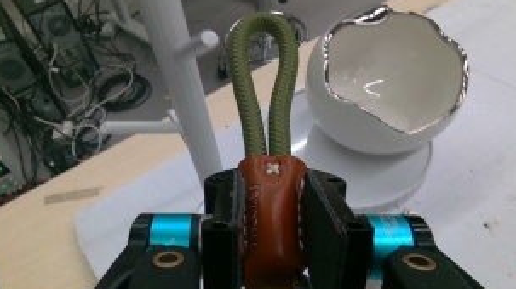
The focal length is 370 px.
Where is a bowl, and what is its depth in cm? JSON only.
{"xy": [385, 87], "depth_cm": 36.5}
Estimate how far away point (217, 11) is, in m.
1.795
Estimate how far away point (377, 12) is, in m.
0.310
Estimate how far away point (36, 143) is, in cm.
135.7
